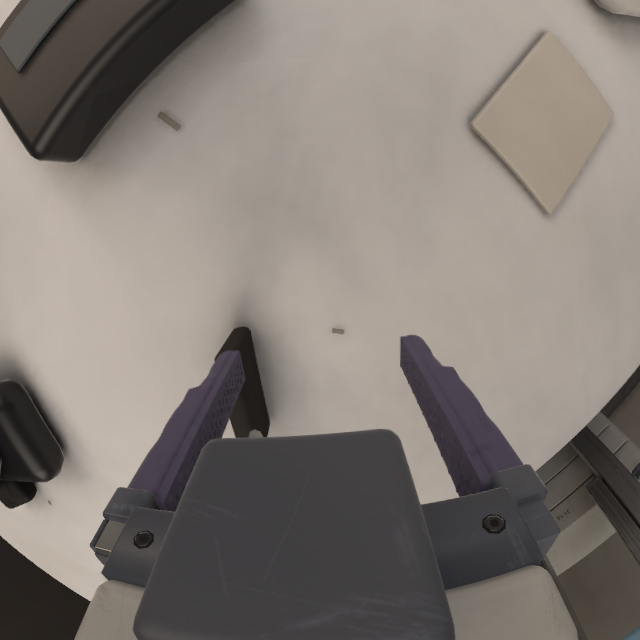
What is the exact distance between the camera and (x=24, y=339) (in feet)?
0.758

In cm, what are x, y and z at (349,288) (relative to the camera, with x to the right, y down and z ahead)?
(1.9, -2.1, 21.8)

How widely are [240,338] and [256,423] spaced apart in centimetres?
5.6

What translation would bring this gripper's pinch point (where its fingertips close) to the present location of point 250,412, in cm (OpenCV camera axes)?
(-4.3, 3.7, 2.9)

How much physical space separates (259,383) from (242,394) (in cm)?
4.2

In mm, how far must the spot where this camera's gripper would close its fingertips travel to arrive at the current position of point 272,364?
78

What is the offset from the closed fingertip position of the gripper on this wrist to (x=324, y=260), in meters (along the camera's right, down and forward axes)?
(0.003, -0.058, 0.045)

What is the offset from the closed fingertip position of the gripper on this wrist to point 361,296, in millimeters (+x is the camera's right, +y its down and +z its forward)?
(27, -35, 53)

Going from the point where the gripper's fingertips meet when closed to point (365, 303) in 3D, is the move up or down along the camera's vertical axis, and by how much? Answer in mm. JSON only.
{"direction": "up", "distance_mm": 31}

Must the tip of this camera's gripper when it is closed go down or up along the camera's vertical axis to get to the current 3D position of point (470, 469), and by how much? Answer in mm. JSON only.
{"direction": "down", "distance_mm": 20}

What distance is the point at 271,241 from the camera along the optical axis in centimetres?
20.8

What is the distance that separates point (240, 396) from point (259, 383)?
4.3cm

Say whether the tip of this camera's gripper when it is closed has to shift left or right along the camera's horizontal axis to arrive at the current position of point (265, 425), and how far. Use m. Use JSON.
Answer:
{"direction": "left", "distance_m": 0.040}

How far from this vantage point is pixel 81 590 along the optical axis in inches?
17.50

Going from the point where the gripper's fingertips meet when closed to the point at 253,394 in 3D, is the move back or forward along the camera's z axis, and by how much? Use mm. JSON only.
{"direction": "forward", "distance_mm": 42}

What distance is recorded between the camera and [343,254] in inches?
8.30

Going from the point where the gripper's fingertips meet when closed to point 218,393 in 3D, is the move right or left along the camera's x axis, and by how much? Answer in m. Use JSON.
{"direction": "left", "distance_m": 0.041}

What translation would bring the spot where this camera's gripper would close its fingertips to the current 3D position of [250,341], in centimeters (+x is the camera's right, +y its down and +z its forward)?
(-4.7, -0.5, 5.1)

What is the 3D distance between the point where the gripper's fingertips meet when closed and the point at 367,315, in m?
0.069

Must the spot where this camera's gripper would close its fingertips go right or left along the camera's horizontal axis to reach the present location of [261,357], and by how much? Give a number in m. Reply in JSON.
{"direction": "left", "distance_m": 0.042}
